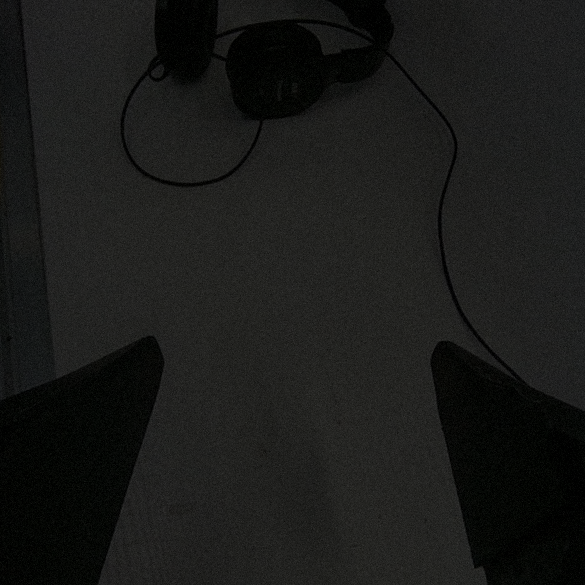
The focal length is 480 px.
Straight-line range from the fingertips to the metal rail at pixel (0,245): 252 mm.
